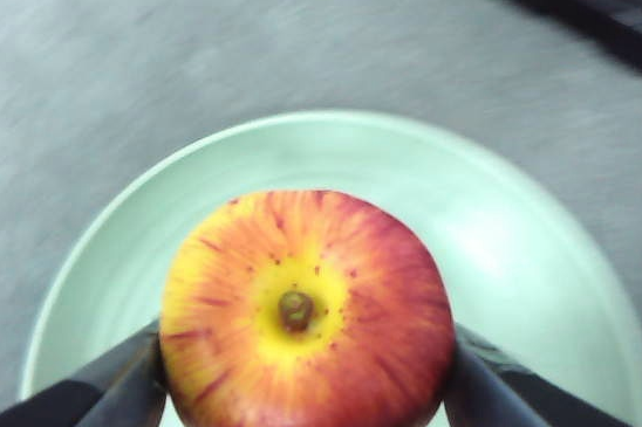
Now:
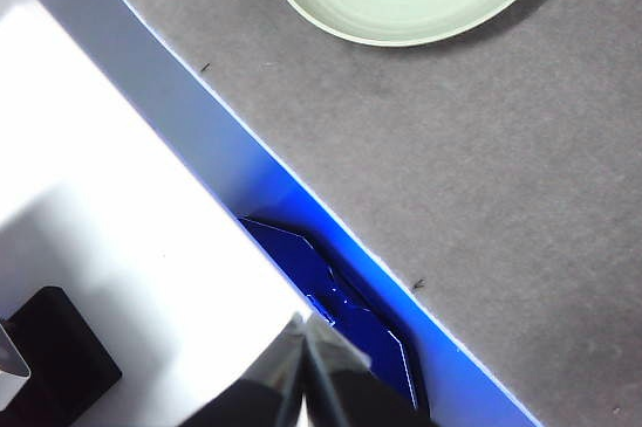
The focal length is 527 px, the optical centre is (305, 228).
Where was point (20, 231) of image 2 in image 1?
out of view
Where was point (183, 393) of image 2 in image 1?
out of view
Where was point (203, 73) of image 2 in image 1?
out of view
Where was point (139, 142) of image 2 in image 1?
out of view
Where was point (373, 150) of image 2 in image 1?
out of view
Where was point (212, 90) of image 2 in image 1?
out of view
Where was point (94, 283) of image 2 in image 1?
out of view
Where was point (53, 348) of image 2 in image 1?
out of view
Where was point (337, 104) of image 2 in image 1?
out of view
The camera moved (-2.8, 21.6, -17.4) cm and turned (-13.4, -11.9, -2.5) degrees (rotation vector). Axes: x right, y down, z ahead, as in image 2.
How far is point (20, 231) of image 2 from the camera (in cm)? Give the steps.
Same point in image 1: out of view, so can't triangulate
Depth by eye ≈ 39.5 cm
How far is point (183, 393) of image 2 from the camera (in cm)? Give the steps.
Same point in image 1: out of view, so can't triangulate
Depth by eye ≈ 34.7 cm
